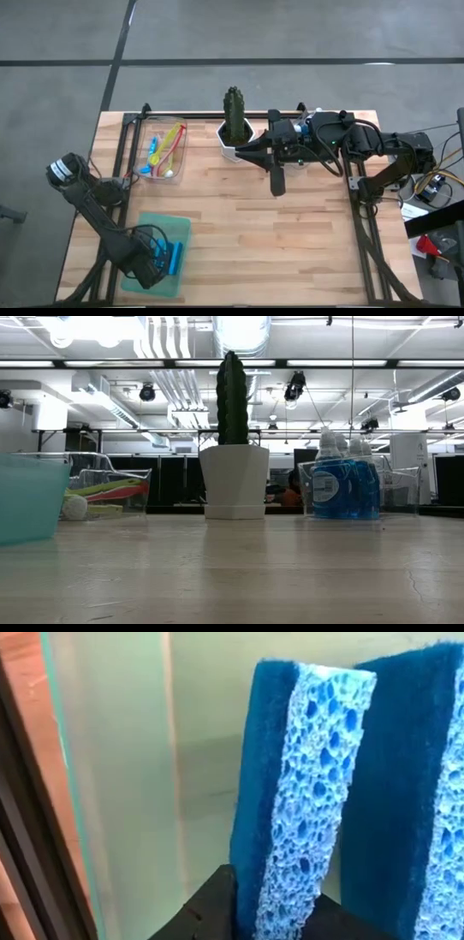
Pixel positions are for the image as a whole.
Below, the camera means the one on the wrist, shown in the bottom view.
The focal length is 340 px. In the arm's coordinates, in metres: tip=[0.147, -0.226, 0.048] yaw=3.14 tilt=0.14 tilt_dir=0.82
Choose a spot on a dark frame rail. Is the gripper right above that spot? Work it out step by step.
Dark frame rail: pixel (14, 840)
Going straight down, the gripper lands at: (258, 881)
Error right in the image ≈ -0.107 m
Error up in the image ≈ -0.006 m, ignoring height (the point only appears above the landing spot because of the viewpoint)
Image right, in the arm's axes = (cos(yaw), sin(yaw)) = (cos(3.14), sin(3.14)) = (-1.000, 0.002)
Image up, in the arm's axes = (-sin(yaw), cos(yaw)) = (-0.002, -1.000)
Move = error right * image right + error up * image up = -0.107 * (-1.000, 0.002) + (-0.006) * (-0.002, -1.000) = (0.107, 0.006) m
New position = tip + move = (0.147, -0.226) + (0.107, 0.006) = (0.254, -0.220) m
Distance to move = sqrt(0.107^2 + 0.006^2) = 0.107 m
Lined up (within 0.02 m)? 0.107 >= 0.02, so no
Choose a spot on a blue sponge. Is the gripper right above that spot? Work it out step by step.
Blue sponge: pixel (301, 788)
Going straight down, the gripper lands at: (258, 881)
Error right in the image ≈ 0.007 m
Error up in the image ≈ 0.042 m
Image right, in the arm's axes = (cos(yaw), sin(yaw)) = (cos(3.14), sin(3.14)) = (-1.000, 0.002)
Image up, in the arm's axes = (-sin(yaw), cos(yaw)) = (-0.002, -1.000)
Move = error right * image right + error up * image up = 0.007 * (-1.000, 0.002) + 0.042 * (-0.002, -1.000) = (-0.007, -0.042) m
New position = tip + move = (0.147, -0.226) + (-0.007, -0.042) = (0.140, -0.268) m
Distance to move = sqrt((-0.007)^2 + (-0.042)^2) = 0.043 m
Lined up (within 0.02 m)? 0.043 >= 0.02, so no
